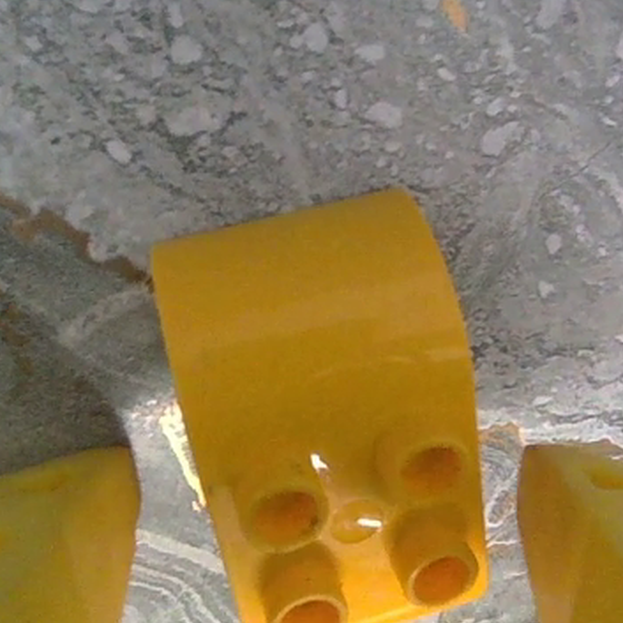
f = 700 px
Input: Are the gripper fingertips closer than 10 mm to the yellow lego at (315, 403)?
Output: no
